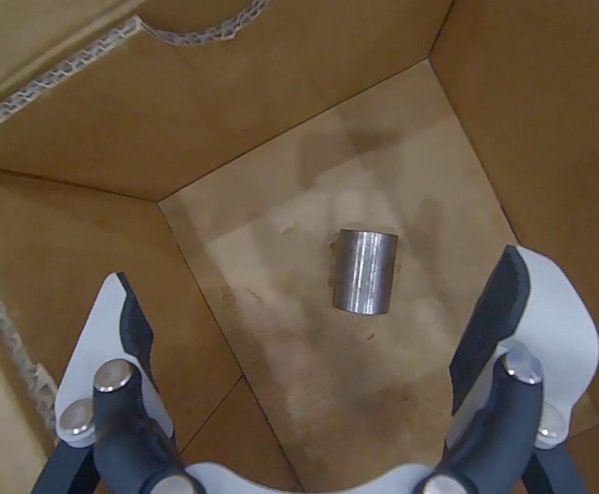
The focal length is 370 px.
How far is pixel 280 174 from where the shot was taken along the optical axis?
265mm

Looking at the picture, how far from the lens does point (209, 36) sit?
5.39 inches

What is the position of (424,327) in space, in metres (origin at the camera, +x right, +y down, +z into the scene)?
(0.086, 0.058, 0.256)

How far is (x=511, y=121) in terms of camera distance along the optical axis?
18.7cm

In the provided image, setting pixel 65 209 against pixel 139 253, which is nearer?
pixel 65 209

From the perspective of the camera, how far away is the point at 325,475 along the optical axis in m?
0.27

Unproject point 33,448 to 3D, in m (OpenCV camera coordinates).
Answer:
(-0.084, 0.064, 0.122)

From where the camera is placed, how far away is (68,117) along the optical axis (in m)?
0.14

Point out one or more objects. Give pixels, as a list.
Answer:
- cylinder (366, 270)

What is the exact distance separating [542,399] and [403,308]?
191 millimetres

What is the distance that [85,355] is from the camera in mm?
94

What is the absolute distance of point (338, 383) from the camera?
0.863 ft

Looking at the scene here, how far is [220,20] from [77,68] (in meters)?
0.05

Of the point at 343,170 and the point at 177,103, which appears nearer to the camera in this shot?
the point at 177,103

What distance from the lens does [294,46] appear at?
166 mm

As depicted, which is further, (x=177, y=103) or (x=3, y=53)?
(x=177, y=103)

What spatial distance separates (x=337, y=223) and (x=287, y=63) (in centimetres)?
11.7

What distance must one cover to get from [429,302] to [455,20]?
7.02 inches
